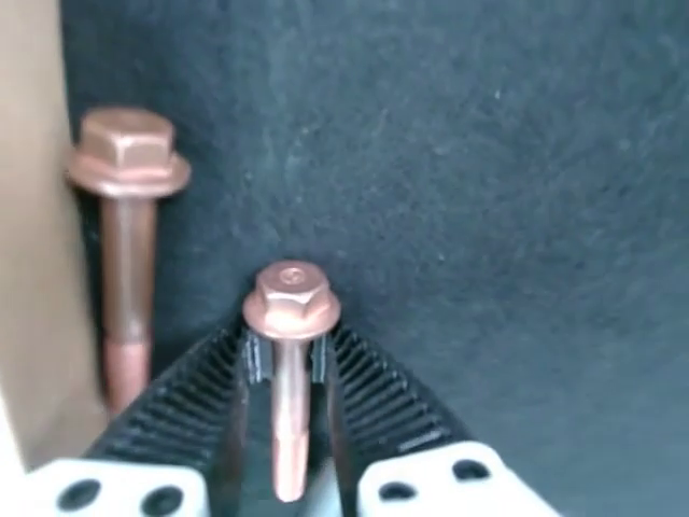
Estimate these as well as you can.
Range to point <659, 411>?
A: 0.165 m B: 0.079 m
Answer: A
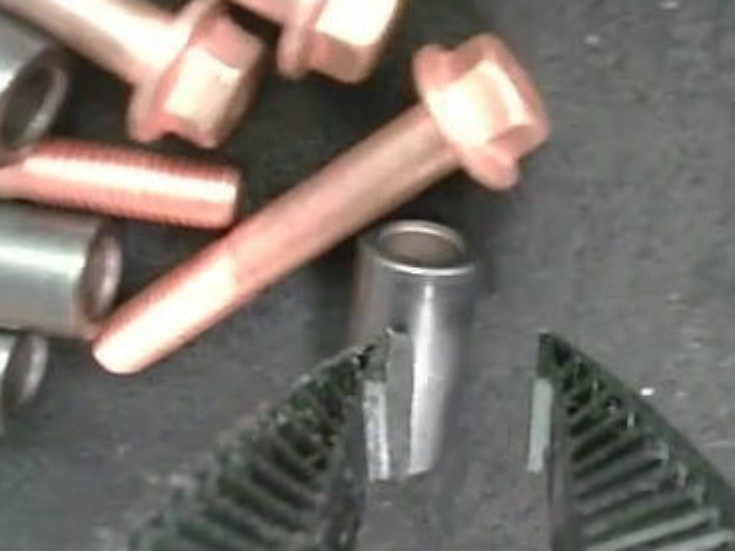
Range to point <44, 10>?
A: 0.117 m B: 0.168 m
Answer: A
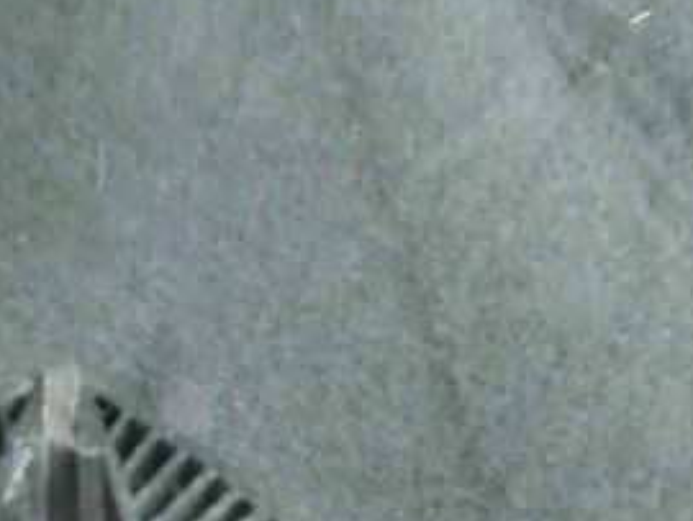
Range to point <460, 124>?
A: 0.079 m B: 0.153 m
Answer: B
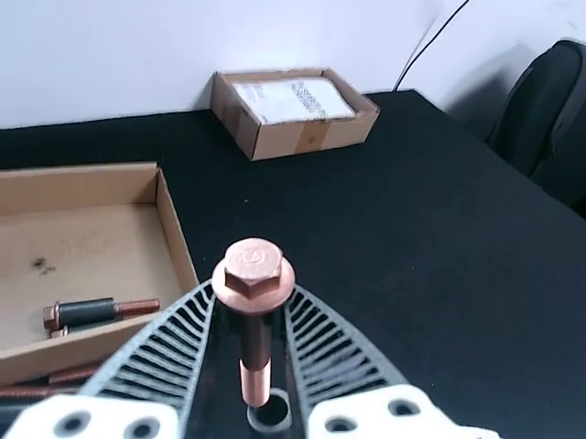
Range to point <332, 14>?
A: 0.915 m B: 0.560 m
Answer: B
